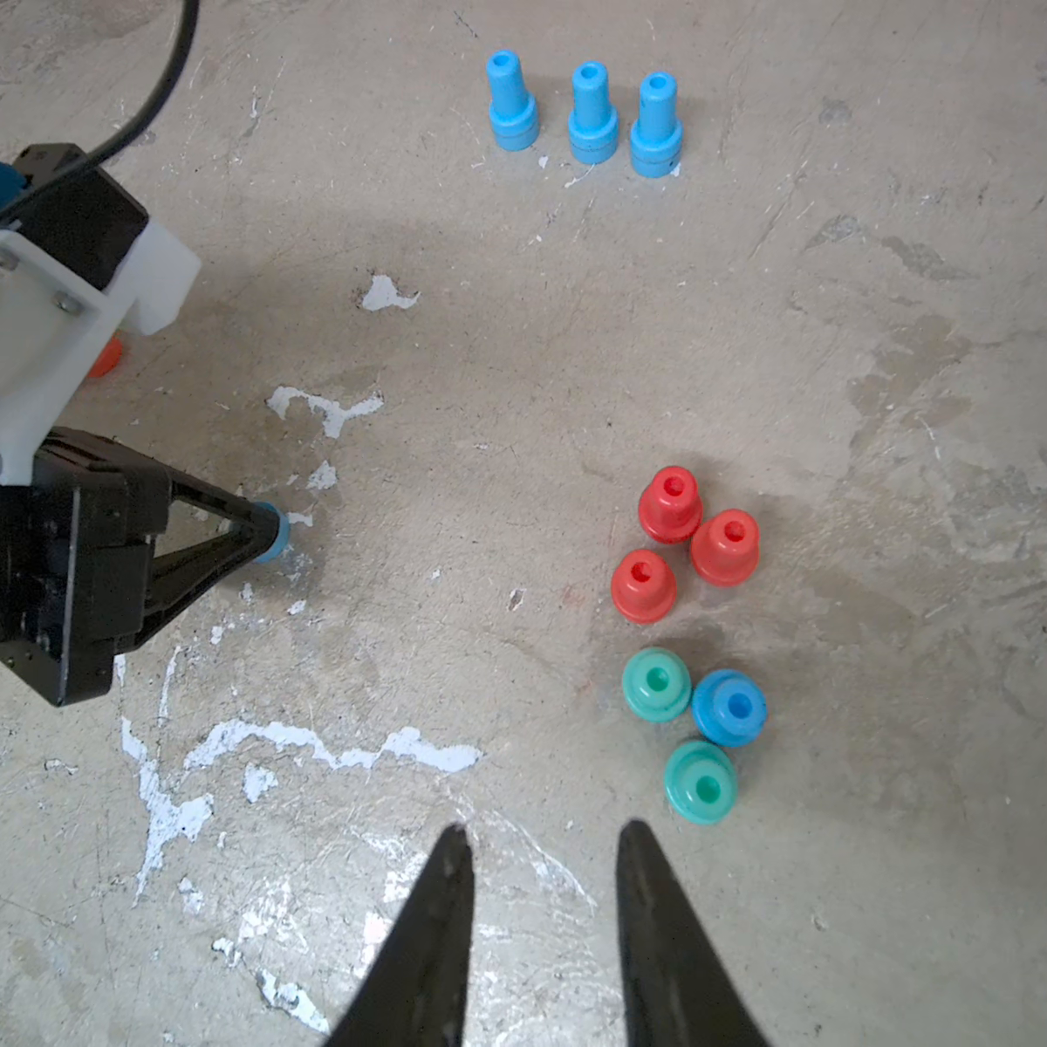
Edge to edge, the red cap @ (x=726, y=543) spans 25 millimetres.
